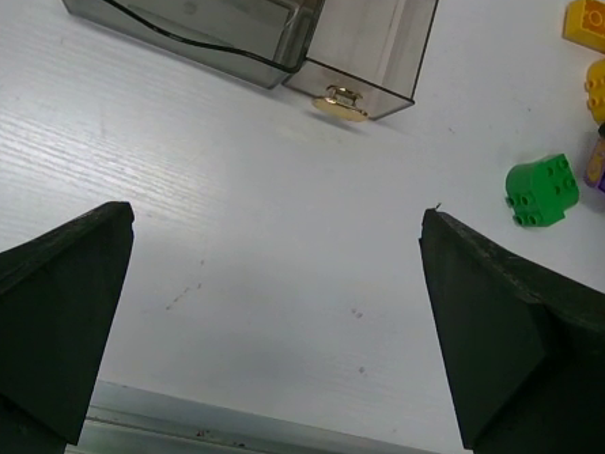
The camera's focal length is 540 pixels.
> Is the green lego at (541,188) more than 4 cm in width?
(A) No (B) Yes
B
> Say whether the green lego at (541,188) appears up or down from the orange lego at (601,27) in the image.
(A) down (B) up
A
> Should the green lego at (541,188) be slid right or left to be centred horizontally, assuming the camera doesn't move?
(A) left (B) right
A
